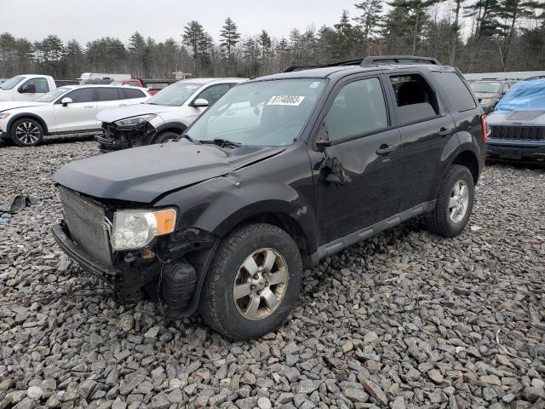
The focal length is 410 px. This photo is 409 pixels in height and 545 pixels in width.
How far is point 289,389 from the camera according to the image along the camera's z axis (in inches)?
98.9

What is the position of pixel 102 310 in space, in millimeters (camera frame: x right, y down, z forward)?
(-1377, 859, 3301)

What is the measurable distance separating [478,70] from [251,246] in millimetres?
49262

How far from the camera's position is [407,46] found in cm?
4647

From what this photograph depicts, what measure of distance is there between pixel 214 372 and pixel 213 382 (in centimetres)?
8

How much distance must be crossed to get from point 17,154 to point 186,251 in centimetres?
953

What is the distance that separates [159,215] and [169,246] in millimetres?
204

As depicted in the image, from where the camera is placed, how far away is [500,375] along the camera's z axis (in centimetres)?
259

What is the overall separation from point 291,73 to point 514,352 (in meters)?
2.94

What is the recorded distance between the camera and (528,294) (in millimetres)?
3525

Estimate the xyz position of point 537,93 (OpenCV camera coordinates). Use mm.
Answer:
(5822, -2439, 8938)

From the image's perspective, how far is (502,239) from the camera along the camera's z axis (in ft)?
15.4

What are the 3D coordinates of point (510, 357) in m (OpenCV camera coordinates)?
(1.61, 1.04, 2.76)

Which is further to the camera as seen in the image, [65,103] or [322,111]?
[65,103]

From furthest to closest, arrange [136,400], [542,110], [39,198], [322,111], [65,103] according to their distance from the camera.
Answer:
[65,103], [542,110], [39,198], [322,111], [136,400]

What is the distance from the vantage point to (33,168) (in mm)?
8406

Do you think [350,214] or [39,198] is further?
[39,198]

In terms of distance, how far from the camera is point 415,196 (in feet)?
13.4

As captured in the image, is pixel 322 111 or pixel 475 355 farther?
pixel 322 111

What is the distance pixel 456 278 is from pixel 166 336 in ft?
8.73

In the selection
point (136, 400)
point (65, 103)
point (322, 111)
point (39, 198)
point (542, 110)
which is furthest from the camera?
point (65, 103)

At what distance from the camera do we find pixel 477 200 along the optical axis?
6289mm

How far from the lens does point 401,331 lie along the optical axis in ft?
10.0
